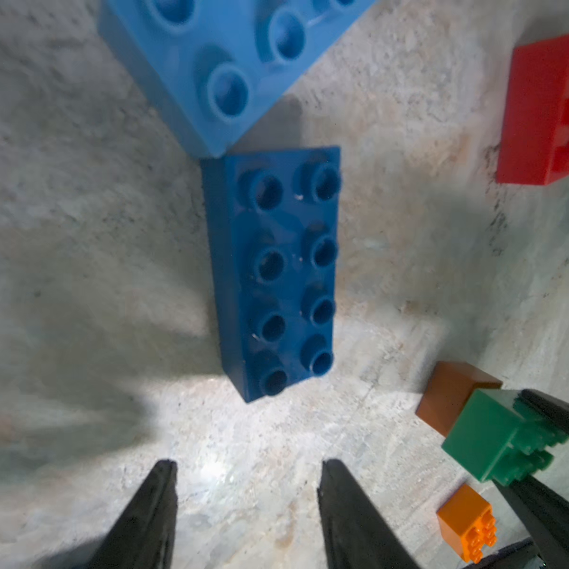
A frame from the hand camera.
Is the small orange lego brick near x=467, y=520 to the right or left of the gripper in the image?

Right

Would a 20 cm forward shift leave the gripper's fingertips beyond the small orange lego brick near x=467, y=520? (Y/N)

Y

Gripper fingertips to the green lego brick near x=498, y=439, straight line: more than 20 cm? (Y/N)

N

